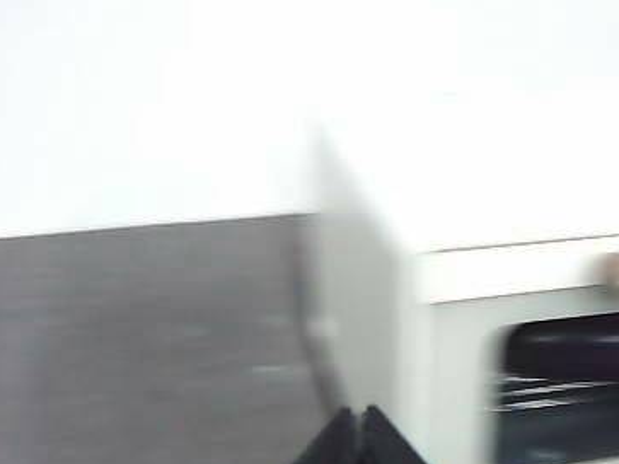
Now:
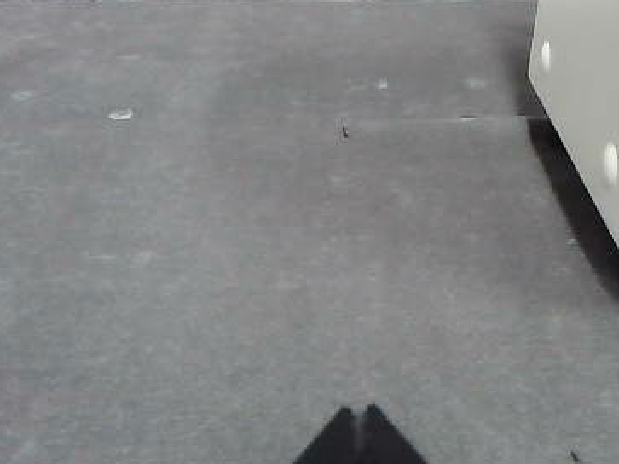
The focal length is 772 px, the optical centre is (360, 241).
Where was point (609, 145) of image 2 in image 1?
hidden
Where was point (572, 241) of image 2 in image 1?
out of view
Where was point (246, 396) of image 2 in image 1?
out of view
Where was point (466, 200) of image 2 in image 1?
[266, 462]
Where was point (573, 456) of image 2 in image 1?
out of view
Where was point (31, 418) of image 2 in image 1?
out of view
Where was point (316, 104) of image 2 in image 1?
[133, 364]
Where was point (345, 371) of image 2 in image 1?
out of view
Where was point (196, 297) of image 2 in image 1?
out of view
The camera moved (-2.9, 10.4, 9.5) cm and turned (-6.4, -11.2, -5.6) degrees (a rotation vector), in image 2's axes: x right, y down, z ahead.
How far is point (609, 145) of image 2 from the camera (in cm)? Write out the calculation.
Match in image 1: hidden, so can't triangulate
Estimated depth ≈ 32.8 cm
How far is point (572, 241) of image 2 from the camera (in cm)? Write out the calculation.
Match in image 1: out of view, so can't triangulate
Estimated depth ≈ 37.9 cm
